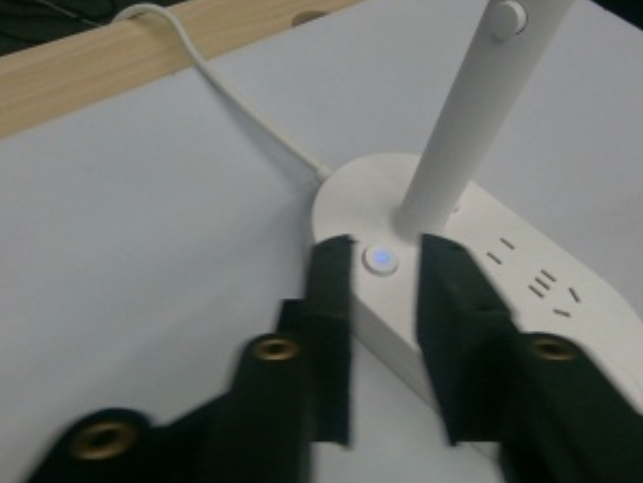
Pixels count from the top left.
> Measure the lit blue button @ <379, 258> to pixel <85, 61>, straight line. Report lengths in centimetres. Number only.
26.4
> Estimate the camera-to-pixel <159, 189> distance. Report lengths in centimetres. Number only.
25.5
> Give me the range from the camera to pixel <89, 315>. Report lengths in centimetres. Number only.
21.3
